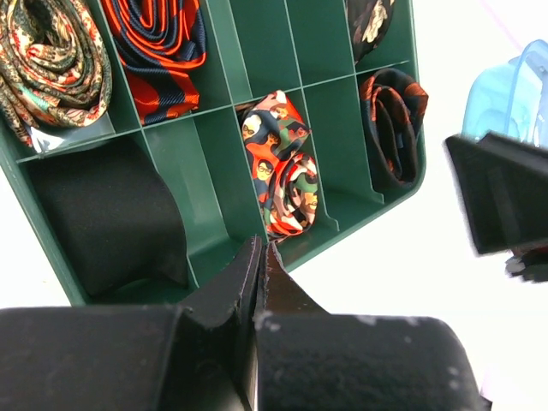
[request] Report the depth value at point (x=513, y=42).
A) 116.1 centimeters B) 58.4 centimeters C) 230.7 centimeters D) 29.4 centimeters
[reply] B
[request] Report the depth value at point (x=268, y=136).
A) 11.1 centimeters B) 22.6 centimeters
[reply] B
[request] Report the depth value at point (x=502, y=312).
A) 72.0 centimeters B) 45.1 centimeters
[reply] A
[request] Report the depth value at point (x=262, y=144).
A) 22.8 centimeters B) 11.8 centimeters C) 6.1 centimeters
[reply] A
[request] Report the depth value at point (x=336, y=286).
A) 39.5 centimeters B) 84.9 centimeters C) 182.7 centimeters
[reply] A
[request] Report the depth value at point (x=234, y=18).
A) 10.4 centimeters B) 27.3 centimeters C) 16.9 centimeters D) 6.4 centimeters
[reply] B
